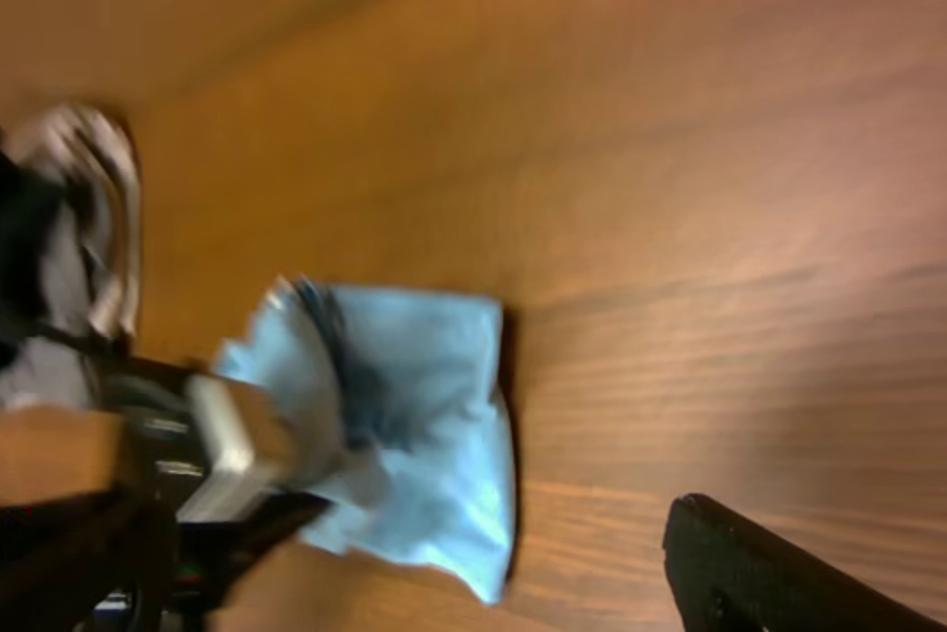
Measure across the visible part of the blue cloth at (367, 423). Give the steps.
Physical size ≈ 18.9 cm
Opposite edges: (357, 547), (379, 290)
Apparent size = √((379 - 357)² + (547 - 290)²) = 258 px
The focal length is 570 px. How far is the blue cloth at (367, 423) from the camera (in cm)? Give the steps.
Depth = focal length × physical size / apparent size = 570 × 18.9 / 258 = 41.8 cm
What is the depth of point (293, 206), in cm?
49.2
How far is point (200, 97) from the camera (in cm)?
56.9
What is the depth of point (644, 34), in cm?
32.9
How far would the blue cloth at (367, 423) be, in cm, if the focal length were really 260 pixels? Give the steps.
Depth = focal length × physical size / apparent size = 260 × 18.9 / 258 = 19.0 cm
